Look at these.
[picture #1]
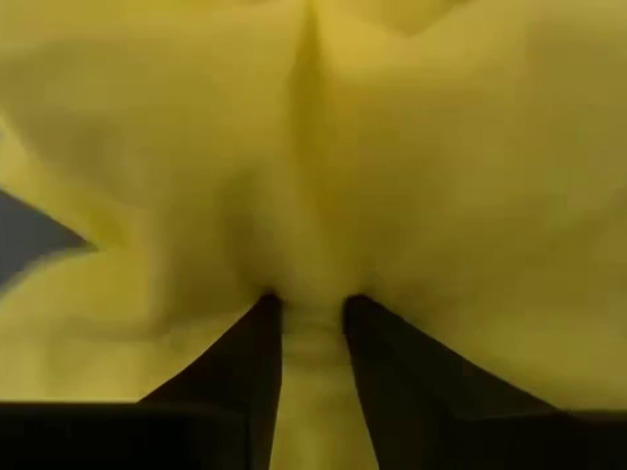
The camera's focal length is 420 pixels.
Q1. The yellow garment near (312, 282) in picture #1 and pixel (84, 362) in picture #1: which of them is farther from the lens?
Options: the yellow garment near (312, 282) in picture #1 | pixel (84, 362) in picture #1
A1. pixel (84, 362) in picture #1

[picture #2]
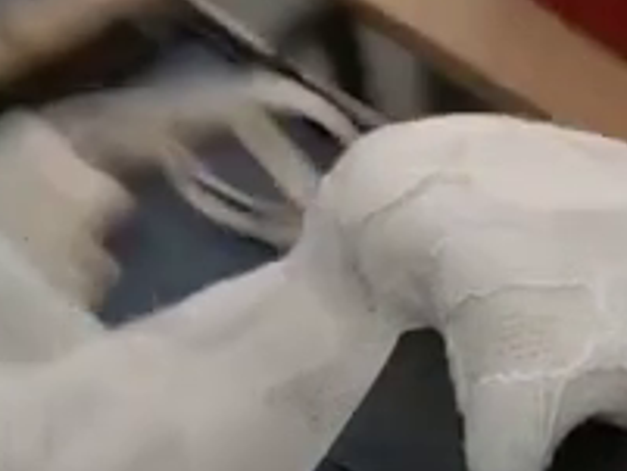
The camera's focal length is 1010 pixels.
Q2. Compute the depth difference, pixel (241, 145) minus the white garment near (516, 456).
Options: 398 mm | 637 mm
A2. 637 mm

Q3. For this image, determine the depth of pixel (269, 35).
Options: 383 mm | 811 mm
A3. 811 mm

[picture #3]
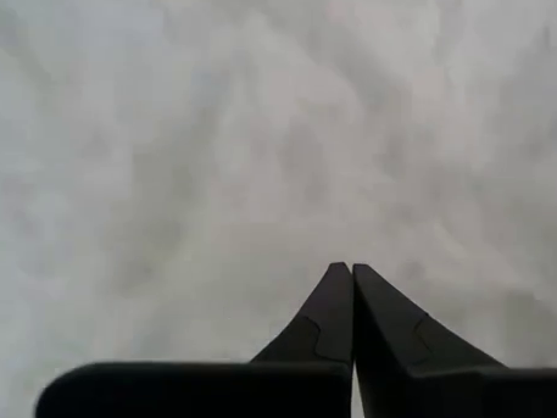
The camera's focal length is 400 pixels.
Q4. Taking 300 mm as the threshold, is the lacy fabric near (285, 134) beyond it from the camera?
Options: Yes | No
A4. No

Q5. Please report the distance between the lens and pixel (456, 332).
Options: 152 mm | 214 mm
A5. 152 mm

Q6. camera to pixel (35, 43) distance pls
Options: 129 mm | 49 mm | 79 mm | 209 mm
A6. 209 mm

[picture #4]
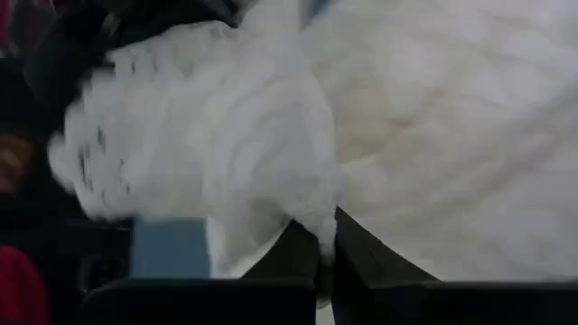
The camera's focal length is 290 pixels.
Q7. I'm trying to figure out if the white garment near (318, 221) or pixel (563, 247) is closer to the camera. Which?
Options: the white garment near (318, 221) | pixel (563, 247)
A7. the white garment near (318, 221)

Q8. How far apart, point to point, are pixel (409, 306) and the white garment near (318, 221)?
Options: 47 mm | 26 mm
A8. 47 mm

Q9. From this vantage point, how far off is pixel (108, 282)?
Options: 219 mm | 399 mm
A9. 399 mm

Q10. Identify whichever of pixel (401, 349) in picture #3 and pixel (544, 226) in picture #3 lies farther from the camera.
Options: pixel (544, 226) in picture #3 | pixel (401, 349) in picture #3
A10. pixel (544, 226) in picture #3

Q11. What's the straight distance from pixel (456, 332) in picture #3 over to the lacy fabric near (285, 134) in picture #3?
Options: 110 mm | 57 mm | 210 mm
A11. 110 mm

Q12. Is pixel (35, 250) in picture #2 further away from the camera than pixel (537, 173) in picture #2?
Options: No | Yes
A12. Yes

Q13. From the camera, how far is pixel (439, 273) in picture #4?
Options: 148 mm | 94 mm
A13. 148 mm

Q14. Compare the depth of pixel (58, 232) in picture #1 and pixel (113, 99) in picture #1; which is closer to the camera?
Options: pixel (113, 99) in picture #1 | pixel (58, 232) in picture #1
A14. pixel (113, 99) in picture #1

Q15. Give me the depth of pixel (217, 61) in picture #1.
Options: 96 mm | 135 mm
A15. 96 mm

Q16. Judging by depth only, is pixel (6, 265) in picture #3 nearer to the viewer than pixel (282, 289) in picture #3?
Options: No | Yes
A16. No

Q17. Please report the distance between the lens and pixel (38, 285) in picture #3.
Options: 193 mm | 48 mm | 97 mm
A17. 193 mm

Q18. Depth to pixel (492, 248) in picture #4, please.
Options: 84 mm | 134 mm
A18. 134 mm

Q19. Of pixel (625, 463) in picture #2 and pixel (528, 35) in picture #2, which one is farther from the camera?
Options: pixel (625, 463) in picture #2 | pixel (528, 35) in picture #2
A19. pixel (528, 35) in picture #2

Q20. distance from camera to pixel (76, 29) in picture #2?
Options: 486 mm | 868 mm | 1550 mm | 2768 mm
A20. 868 mm

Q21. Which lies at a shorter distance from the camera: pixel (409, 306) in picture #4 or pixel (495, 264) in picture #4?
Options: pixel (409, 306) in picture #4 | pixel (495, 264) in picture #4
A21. pixel (409, 306) in picture #4

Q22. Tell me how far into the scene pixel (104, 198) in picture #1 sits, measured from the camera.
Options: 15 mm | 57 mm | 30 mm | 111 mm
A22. 111 mm

